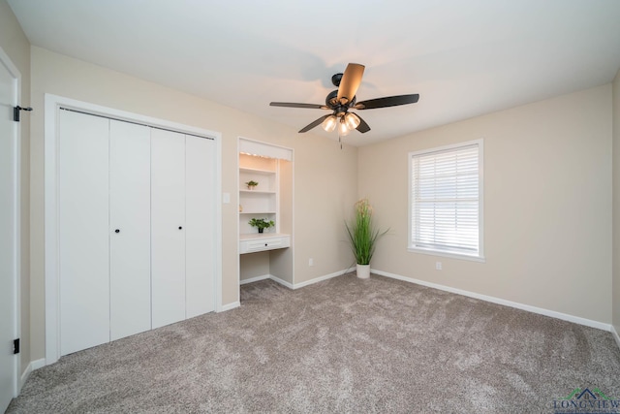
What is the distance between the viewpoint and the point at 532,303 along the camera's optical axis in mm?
2734

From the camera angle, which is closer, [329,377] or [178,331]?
[329,377]

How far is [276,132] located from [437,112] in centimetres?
214

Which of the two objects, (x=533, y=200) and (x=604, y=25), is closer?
(x=604, y=25)

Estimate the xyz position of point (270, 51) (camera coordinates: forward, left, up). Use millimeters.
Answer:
(1867, 313, 1237)

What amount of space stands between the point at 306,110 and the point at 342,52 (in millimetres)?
1108

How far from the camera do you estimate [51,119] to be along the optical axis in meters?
1.84

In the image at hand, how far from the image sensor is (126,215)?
2.21m

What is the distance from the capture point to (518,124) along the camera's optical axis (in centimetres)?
282

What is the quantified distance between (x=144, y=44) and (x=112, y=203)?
137 cm

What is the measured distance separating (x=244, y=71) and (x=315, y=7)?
3.03ft

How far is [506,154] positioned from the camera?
2.92m

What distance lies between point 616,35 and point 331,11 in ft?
6.67

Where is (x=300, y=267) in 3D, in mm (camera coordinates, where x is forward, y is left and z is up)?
(3672, 144, -943)

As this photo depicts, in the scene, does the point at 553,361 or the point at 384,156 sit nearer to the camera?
the point at 553,361

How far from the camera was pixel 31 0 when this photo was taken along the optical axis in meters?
1.42

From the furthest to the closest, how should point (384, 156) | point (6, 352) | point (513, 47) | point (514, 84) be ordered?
point (384, 156) → point (514, 84) → point (513, 47) → point (6, 352)

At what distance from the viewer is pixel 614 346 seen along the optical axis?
80.1 inches

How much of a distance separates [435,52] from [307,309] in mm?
2843

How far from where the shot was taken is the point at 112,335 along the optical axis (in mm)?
2146

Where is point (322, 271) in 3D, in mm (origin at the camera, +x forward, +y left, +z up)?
(3975, -206, -1103)

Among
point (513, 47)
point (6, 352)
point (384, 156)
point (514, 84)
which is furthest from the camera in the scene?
point (384, 156)

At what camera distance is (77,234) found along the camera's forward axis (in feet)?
6.49
